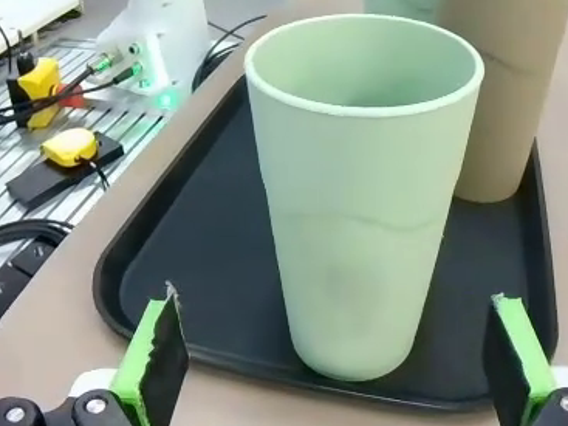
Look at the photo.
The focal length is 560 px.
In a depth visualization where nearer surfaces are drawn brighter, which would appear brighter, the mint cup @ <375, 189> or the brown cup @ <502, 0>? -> The mint cup.
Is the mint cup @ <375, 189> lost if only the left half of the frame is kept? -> Yes.
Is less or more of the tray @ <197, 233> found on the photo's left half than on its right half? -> More.
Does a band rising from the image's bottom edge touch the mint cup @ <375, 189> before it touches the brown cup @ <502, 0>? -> Yes.
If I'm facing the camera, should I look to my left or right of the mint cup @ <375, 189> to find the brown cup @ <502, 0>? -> Left.
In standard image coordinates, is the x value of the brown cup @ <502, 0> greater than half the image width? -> Yes.
